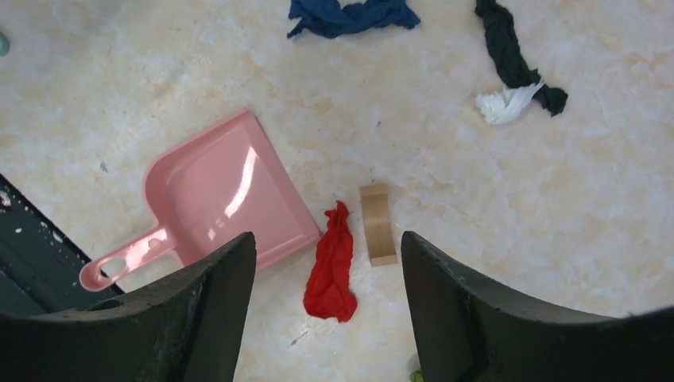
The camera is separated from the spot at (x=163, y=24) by 13.4 inches.
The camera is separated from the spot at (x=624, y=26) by 13.2 inches.
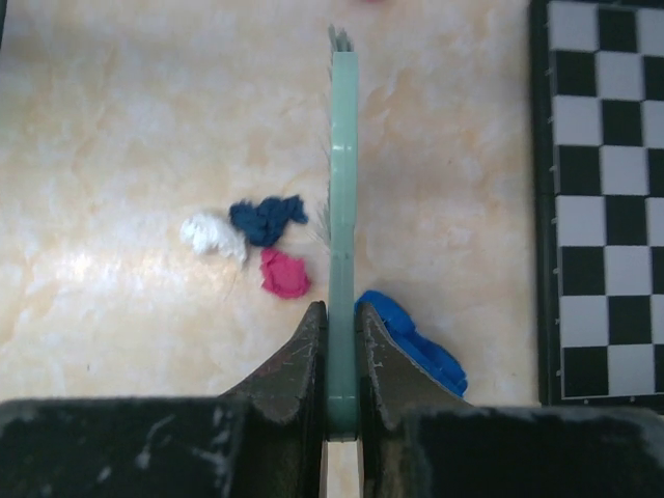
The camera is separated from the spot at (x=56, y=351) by 11.6 inches.
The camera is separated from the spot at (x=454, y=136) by 12.8 inches.
